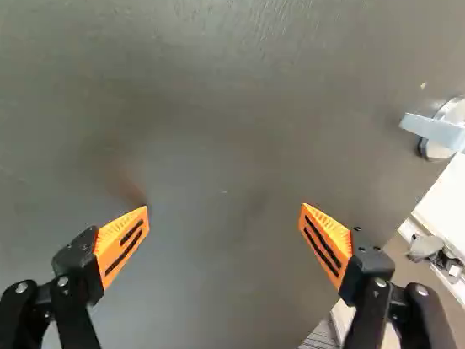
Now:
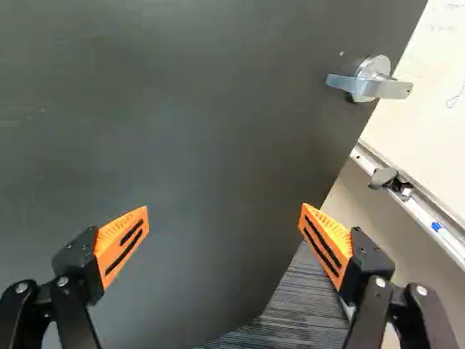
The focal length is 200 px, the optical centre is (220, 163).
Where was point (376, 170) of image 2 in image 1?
[415, 236]
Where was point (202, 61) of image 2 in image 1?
[205, 63]
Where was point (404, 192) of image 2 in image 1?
[452, 271]
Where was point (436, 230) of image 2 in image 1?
out of view
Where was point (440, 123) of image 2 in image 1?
out of view
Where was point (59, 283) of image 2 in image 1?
on the gripper
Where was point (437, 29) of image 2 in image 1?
out of view
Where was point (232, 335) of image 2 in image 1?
out of view
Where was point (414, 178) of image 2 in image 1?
out of view
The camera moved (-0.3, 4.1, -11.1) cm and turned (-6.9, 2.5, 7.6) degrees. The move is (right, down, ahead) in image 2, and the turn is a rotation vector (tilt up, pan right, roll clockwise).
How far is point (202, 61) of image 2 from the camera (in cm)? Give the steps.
Same point in image 1: (205, 63)
Lens distortion: small
Corrected for the turn = (205, 63) rotated by (6.9, -2.5, -7.6) degrees = (179, 34)
Parallax in y = 34 − 61 = -27 px
Pixels from centre = 34 − 163 = -129 px
Depth = (focal length × move down − pixels from centre × move ahead) / parallax = (200 × 4.1 − (-129) × (-11.1)) / (-27) = (820 − 1431.9) / (-27) = -611.9 / (-27) = 22.7 cm
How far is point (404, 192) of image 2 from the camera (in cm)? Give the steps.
Same point in image 1: (452, 271)
Lens distortion: too large to triangulate
Depth by eye ≈ 65.2 cm
